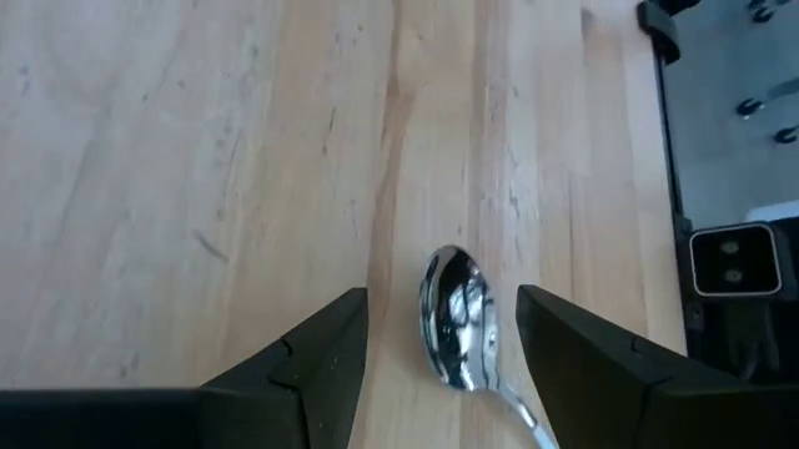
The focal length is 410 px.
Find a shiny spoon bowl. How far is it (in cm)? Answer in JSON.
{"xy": [456, 317], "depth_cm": 14.6}
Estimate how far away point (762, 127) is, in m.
2.979
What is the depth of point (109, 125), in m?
0.121
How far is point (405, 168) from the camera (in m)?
0.174
